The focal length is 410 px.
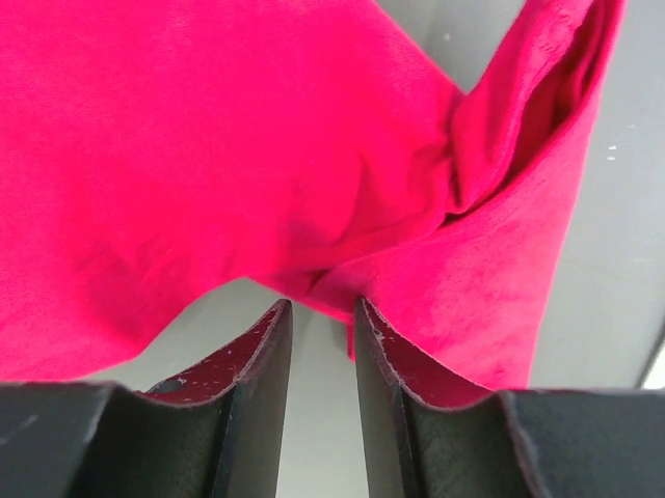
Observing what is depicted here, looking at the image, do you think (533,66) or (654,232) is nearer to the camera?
(533,66)

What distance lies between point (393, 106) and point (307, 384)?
12.2 centimetres

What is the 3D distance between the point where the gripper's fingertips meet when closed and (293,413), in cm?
6.2

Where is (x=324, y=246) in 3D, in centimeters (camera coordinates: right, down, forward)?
(-0.3, -0.2, 13.4)

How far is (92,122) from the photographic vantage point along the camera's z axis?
106 millimetres

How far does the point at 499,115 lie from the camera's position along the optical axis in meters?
0.105

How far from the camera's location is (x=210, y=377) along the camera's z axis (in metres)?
0.080

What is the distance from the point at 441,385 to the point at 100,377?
0.132 meters

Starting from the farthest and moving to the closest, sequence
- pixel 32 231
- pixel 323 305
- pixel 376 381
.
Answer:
pixel 323 305
pixel 32 231
pixel 376 381

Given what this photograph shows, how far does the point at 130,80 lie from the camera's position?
10.4 centimetres

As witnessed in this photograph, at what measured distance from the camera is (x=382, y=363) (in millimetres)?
89

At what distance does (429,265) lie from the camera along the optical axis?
14.5 cm

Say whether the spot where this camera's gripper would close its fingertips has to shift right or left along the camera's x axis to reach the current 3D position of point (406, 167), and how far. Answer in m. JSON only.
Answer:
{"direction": "right", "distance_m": 0.025}

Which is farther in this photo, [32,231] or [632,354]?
[632,354]

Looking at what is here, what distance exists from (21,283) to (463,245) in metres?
0.136

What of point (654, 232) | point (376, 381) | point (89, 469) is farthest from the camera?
point (654, 232)

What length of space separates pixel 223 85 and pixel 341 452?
16.8 centimetres

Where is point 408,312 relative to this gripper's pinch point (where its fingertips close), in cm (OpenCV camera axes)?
(3.2, 0.2, 0.2)

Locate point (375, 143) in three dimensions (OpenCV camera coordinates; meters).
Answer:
(0.013, -0.032, 0.120)

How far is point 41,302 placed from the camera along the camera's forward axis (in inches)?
4.47

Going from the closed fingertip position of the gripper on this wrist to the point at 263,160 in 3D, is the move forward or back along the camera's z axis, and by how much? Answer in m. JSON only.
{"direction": "back", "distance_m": 0.029}

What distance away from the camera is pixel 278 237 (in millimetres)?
134

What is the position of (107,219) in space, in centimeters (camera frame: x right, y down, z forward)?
(-6.5, -1.0, 11.7)

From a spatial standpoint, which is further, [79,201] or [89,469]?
[79,201]

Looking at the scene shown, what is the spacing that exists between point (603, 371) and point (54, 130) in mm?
289

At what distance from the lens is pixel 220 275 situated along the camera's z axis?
13.8 centimetres

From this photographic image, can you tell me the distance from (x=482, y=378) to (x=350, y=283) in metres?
0.079
